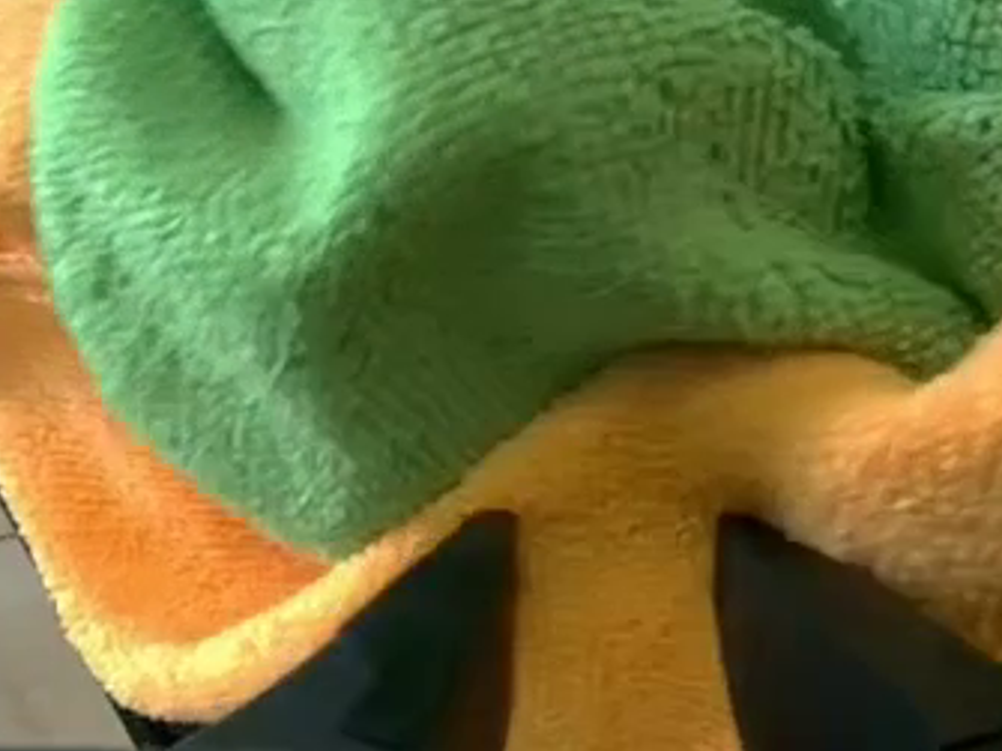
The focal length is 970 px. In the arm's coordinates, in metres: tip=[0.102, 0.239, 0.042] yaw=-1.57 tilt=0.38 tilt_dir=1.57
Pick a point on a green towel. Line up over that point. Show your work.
Green towel: pixel (509, 115)
Spot straight below the gripper: (628, 563)
Gap right in the image ~ -0.006 m
Gap up in the image ~ 0.050 m
Image right, in the arm's axes = (cos(yaw), sin(yaw)) = (cos(-1.57), sin(-1.57)) = (0.001, -1.000)
Image up, in the arm's axes = (-sin(yaw), cos(yaw)) = (1.000, 0.001)
Move = gap right * image right + gap up * image up = -0.006 * (0.001, -1.000) + 0.050 * (1.000, 0.001) = (0.050, 0.006) m
Goal = tip + move = (0.102, 0.239) + (0.050, 0.006) = (0.152, 0.245) m
Distance to move = sqrt(0.050**2 + 0.006**2) = 0.050 m
Lined up to begin with (within 0.02 m)? 0.050 >= 0.02, so no
